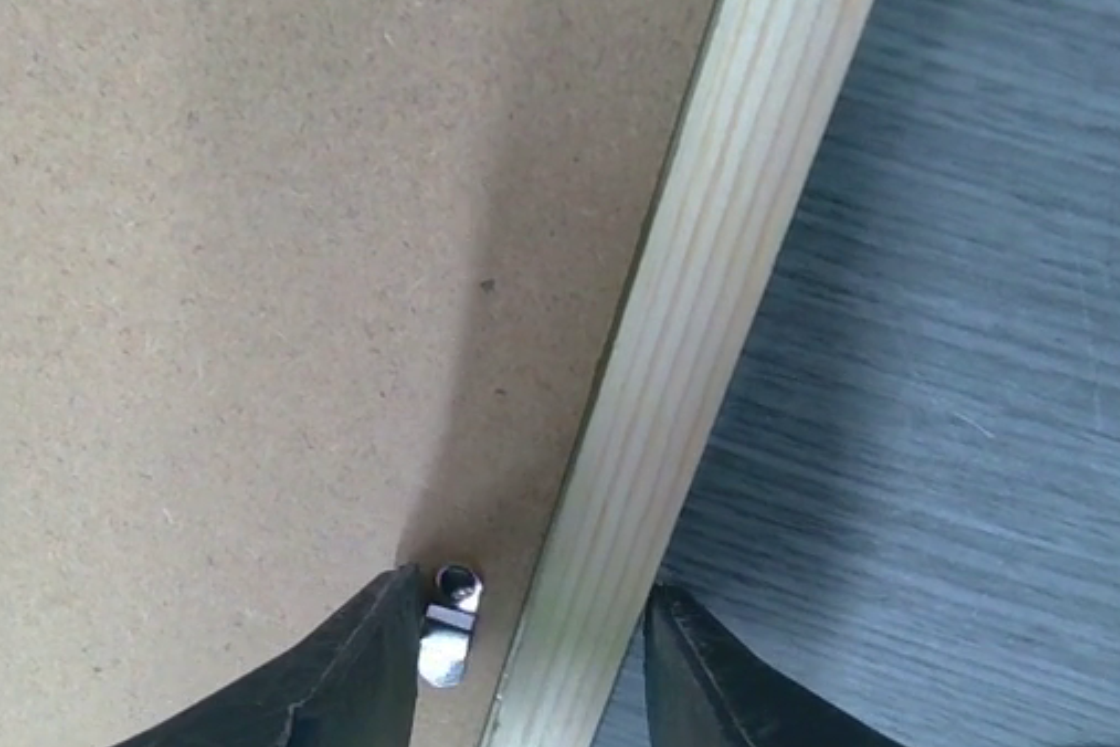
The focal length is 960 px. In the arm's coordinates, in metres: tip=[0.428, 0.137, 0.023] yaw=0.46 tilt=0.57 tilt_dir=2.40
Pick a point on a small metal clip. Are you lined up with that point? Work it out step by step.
Small metal clip: pixel (456, 593)
Spot straight below the gripper: (529, 599)
Gap right in the picture: about -0.013 m
Gap up in the picture: about -0.001 m
Picture right, in the arm's axes = (cos(yaw), sin(yaw)) = (cos(0.46), sin(0.46)) = (0.896, 0.444)
Picture up, in the arm's axes = (-sin(yaw), cos(yaw)) = (-0.444, 0.896)
Move = gap right * picture right + gap up * picture up = -0.013 * (0.896, 0.444) + (-0.001) * (-0.444, 0.896) = (-0.011, -0.007) m
Goal = tip + move = (0.428, 0.137) + (-0.011, -0.007) = (0.417, 0.130) m
Distance to move = sqrt((-0.011)^2 + (-0.007)^2) = 0.013 m
Lined up (within 0.02 m)? 0.013 < 0.02, so yes
